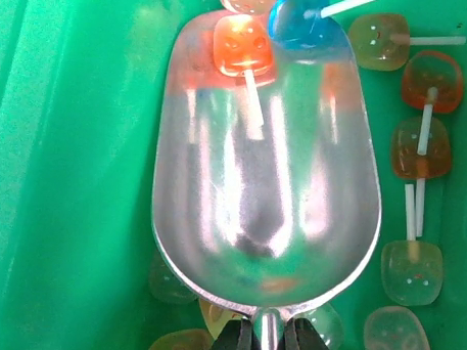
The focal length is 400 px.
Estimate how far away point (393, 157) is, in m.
0.139
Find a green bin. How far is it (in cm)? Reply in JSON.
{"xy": [48, 316], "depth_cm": 7.8}
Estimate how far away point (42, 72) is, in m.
0.070
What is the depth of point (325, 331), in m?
0.130
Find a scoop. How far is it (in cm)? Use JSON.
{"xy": [268, 222], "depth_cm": 11.1}
